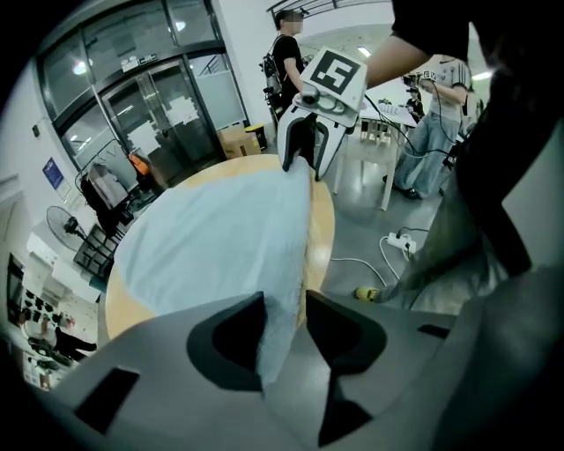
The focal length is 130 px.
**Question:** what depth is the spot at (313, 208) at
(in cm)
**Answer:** 18.6 cm

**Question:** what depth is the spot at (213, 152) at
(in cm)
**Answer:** 249.4 cm

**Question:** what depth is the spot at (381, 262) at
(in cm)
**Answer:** 77.3 cm

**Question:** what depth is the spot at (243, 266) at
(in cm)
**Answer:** 13.0 cm

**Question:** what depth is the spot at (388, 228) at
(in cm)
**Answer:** 91.4 cm

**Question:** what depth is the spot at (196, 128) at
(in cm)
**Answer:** 198.9 cm

